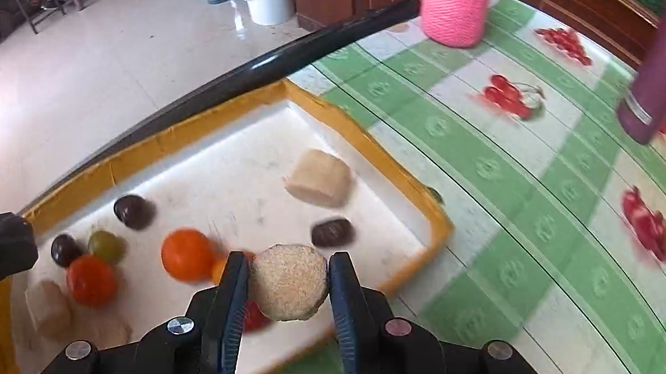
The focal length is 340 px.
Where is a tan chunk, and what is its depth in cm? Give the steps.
Pixel: (319, 179)
Edge pixels: (294, 168), (348, 192)
Size in the image = sqrt((348 - 294)**2 + (192 - 168)**2) = 59 px
Physical size ~ 3.9 cm
Distance from the camera = focal length * physical size / size in the image = 340 * 3.9 / 59 = 22.5 cm
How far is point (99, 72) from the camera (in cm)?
183.0
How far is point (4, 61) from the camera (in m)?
2.408
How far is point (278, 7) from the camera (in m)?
1.739
